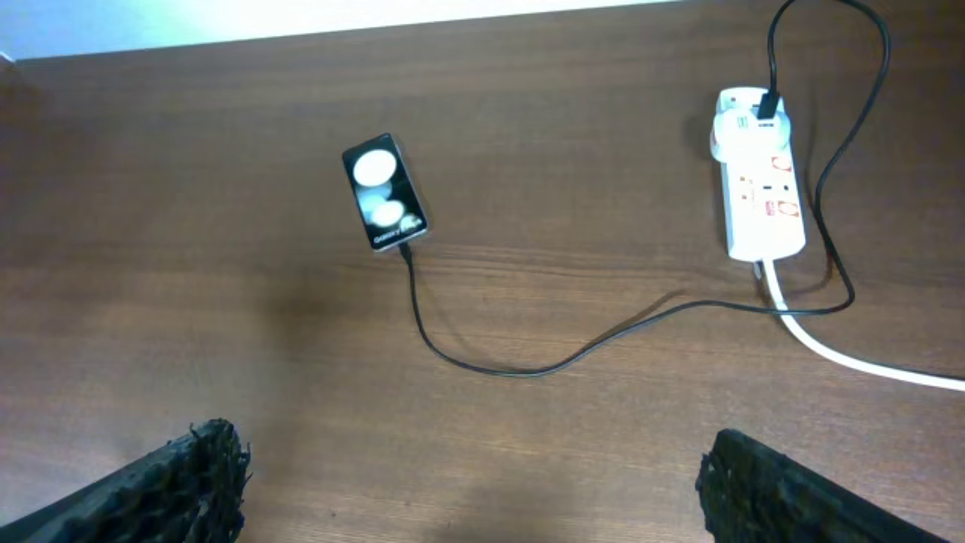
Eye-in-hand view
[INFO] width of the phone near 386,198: 7.3 cm
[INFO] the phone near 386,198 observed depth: 60.0 cm
